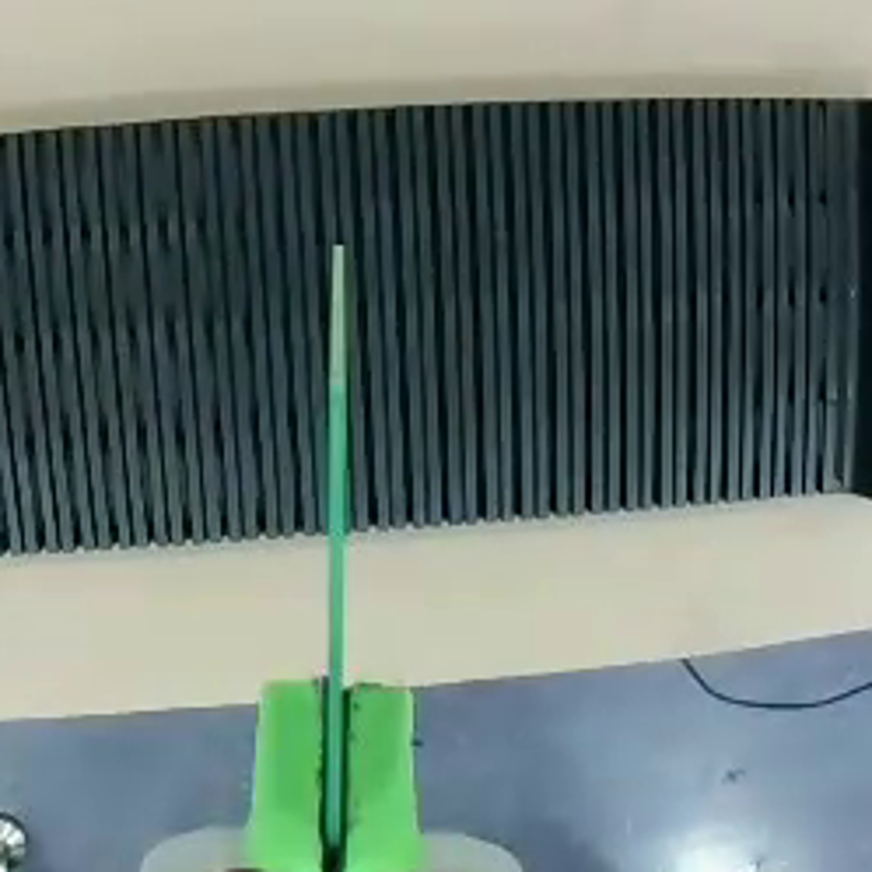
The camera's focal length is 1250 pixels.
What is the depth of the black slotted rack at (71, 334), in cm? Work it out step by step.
Physical span: about 17.5 cm
Edges: (364, 110), (398, 526)
Span in the image = sqrt((398 - 364)^2 + (526 - 110)^2) = 417 px
Distance from the camera = focal length * physical span / span in the image = 1250 * 17.5 / 417 = 52.5 cm
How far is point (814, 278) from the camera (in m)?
0.519
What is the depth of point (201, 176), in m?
0.500
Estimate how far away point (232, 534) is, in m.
0.532
